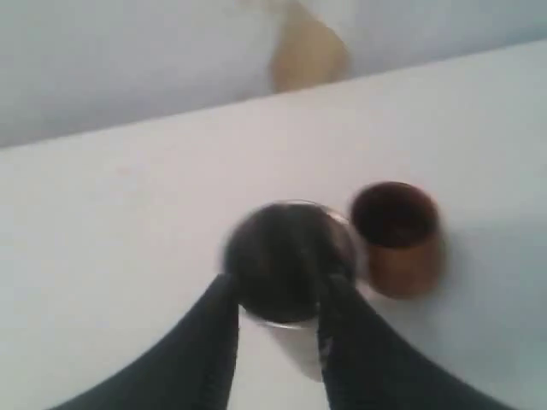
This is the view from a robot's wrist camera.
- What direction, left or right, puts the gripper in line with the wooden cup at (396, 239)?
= right
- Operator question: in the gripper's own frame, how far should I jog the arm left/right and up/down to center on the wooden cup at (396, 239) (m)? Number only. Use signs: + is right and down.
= [0.111, 0.108]
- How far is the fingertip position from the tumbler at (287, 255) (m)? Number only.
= 0.191
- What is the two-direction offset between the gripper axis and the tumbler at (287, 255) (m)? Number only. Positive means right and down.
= [0.010, 0.085]
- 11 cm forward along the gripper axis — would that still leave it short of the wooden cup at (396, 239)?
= Yes.
